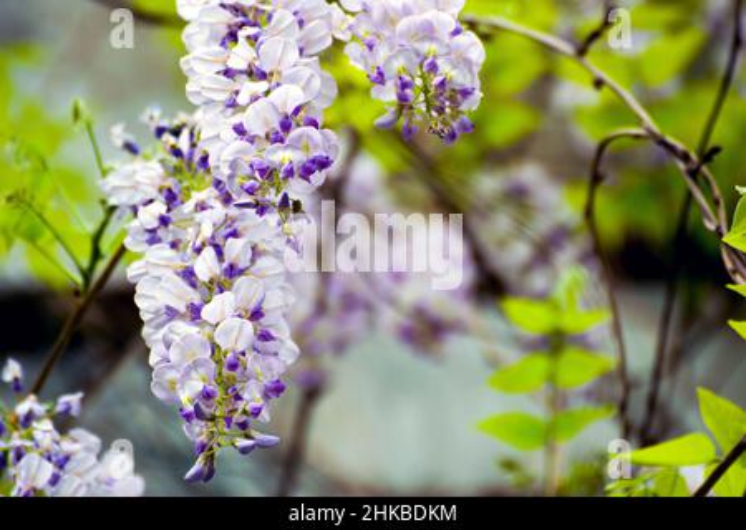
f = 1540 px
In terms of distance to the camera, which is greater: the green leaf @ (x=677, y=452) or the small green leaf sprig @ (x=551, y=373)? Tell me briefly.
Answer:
My answer is the small green leaf sprig.
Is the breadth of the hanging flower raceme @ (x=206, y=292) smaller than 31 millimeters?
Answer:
no
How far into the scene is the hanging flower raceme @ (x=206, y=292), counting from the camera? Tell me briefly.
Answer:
Its depth is about 689 millimeters.
